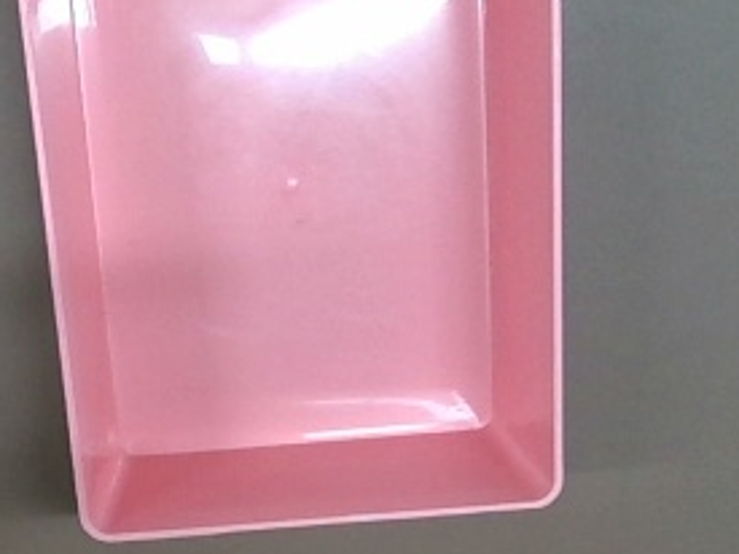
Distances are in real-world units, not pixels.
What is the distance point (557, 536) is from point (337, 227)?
23.0cm

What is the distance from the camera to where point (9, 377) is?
1.883ft

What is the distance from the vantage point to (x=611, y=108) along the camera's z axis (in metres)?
0.59

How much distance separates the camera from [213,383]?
1.938ft

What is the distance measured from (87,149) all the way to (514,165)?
22.6 cm

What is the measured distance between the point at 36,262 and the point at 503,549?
32.3 centimetres

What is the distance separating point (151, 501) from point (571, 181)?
288 millimetres

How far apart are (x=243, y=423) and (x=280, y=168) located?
0.485 feet

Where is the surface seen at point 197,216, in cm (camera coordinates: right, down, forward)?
(-9.6, -3.3, 57.4)

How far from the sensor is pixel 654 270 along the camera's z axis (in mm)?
612

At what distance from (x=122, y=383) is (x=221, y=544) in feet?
0.38

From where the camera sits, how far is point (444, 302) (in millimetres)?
600

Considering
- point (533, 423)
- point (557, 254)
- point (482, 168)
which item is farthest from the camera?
point (482, 168)

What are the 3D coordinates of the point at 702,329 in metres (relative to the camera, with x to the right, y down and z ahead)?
(0.188, 0.031, 0.621)

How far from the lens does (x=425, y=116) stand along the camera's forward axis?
0.58m

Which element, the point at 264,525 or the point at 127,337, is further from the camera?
the point at 127,337

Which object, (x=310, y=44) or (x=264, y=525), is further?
(x=310, y=44)

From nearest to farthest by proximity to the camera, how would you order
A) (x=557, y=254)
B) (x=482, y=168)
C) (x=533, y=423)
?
(x=557, y=254) → (x=533, y=423) → (x=482, y=168)

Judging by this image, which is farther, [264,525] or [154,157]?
[154,157]

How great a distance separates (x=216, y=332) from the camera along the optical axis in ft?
1.92

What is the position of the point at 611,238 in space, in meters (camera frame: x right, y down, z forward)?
(0.133, -0.021, 0.606)

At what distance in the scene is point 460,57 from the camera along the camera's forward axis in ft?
1.90

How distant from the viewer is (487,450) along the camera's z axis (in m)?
0.58
